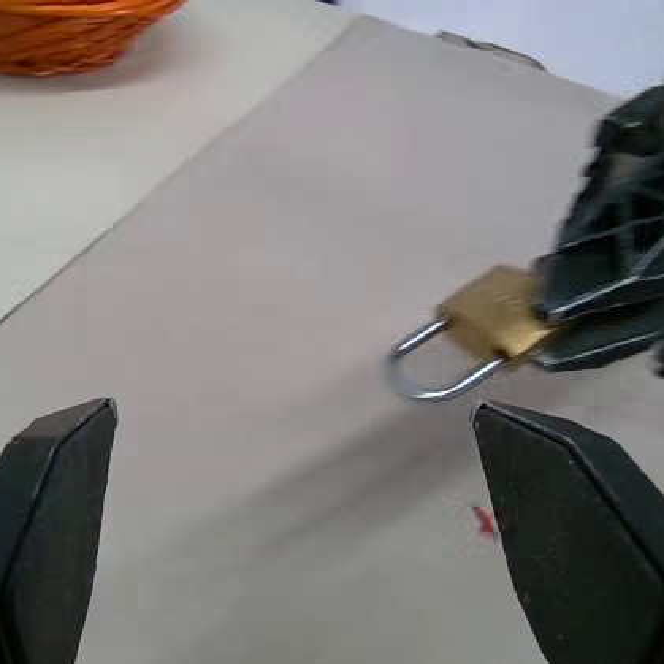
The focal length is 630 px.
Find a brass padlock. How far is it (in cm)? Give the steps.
Pixel: (487, 317)
Endpoints: (445, 302), (492, 373)
Span in pixels = sqrt((492 - 445)^2 + (373 - 302)^2) = 85 px
True span: about 1.7 cm
Depth = focal length * true span / span in pixels = 630 * 1.7 / 85 = 12.6 cm
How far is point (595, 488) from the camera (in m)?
0.07
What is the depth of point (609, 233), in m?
0.12
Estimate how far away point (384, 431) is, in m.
0.26
